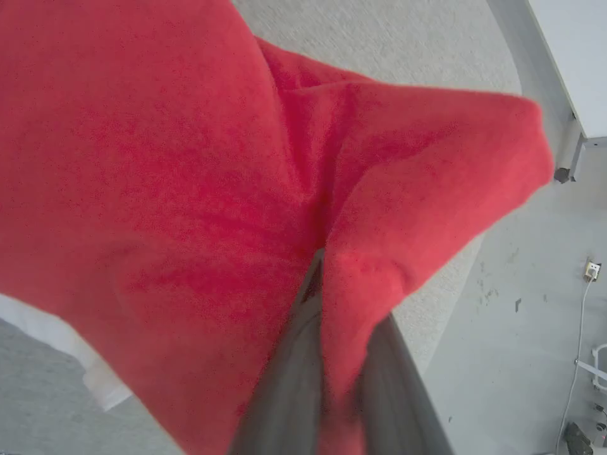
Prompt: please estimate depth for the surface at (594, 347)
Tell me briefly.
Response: Looks like 158.7 centimetres.

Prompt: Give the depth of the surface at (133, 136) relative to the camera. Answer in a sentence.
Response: I'd estimate 11.3 centimetres.

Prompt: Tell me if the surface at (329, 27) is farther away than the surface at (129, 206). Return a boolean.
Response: true

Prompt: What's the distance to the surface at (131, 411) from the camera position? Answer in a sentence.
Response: The surface at (131, 411) sits about 16.7 centimetres away.

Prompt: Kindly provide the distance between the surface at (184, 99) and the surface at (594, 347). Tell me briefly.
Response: 234.1 centimetres or so.

